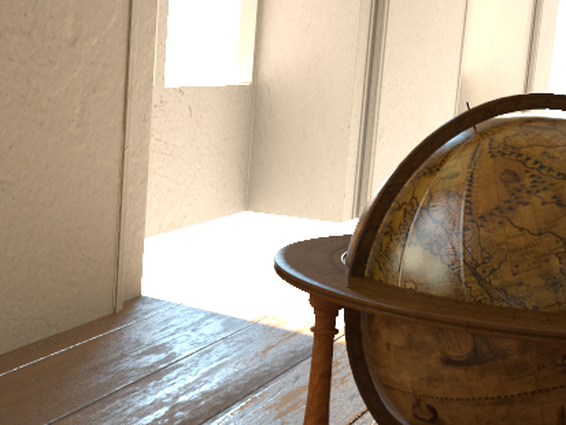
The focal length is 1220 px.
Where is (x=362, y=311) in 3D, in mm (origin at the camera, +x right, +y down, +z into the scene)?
(194, 246, 3021)

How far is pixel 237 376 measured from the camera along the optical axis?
560 cm

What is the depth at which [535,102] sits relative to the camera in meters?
3.11

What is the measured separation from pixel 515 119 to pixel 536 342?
2.28 feet

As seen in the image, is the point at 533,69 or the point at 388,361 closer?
the point at 388,361

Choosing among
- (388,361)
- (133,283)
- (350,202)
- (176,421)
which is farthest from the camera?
(350,202)

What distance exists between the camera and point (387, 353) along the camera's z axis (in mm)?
2958

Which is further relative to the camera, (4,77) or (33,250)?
(33,250)

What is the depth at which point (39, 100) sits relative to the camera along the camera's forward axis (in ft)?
18.7

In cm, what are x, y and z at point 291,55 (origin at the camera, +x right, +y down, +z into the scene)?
(6, -136, 1076)

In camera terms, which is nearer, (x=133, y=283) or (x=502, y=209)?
(x=502, y=209)

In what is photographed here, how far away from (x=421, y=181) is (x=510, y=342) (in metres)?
0.45

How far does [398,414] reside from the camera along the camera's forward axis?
3090mm

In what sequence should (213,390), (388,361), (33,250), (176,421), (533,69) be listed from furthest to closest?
1. (533,69)
2. (33,250)
3. (213,390)
4. (176,421)
5. (388,361)

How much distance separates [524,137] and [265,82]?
26.3ft

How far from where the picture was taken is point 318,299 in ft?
9.62

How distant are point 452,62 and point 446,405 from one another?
10.9 m

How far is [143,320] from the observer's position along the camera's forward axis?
21.5 ft

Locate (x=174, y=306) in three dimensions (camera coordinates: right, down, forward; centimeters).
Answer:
(-62, 54, 697)

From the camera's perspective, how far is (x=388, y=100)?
446 inches

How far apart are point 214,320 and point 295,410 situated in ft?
5.29

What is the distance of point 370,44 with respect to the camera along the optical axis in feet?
35.7

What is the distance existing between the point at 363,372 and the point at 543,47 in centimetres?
1642
